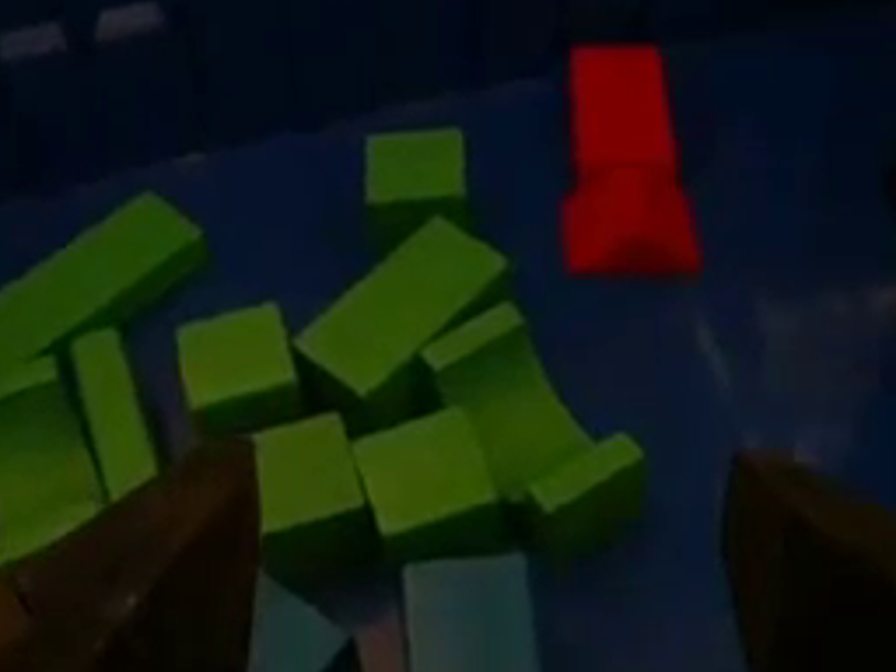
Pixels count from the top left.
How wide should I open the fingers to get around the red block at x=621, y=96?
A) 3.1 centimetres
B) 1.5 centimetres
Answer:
A)
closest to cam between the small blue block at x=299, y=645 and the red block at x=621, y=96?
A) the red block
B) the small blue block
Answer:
B)
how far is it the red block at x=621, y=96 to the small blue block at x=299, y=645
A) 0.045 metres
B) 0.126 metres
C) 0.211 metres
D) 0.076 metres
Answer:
C)
